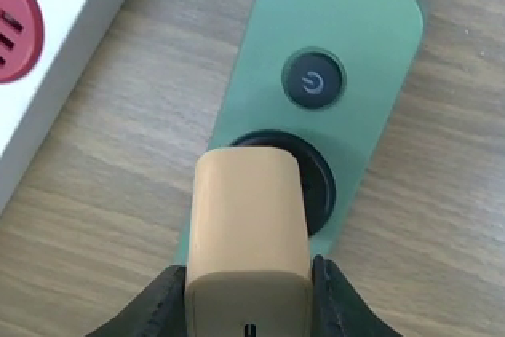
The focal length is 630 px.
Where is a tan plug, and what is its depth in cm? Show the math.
Position in the image: (251, 270)
Endpoints: (187, 268), (310, 268)
Apparent size = 310 − 187 = 123 px
Physical size ≈ 2.5 cm
Depth = focal length × physical size / apparent size = 630 × 2.5 / 123 = 12.8 cm
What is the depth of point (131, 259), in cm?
24.4
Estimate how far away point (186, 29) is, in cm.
20.4
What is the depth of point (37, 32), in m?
0.183
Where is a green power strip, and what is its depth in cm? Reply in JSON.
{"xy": [360, 31], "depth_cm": 16.5}
